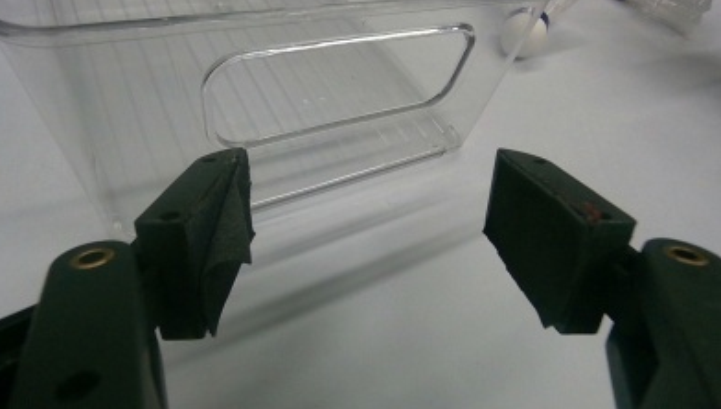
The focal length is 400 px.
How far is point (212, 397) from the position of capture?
0.360 feet

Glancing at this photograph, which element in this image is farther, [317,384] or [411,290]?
[411,290]

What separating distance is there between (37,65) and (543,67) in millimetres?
261

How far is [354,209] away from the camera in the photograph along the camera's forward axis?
0.518 ft

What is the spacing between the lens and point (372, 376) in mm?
123

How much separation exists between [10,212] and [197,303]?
3.88 inches

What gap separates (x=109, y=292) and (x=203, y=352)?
0.203 feet

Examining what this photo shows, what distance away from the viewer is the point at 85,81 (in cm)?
7.6

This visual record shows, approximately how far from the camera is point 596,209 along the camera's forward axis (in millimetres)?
78

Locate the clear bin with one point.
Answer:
[330, 83]

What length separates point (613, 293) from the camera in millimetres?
77

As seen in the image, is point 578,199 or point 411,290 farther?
point 411,290

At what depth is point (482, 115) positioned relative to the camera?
0.212 metres

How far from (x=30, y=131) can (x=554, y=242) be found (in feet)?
0.581

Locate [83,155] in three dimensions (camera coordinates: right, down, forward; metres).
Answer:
(-0.067, -0.012, 0.093)

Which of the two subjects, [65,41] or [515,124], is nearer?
[65,41]

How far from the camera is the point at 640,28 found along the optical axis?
326mm

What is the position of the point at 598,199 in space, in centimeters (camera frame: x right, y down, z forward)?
(4.8, -0.1, 8.1)
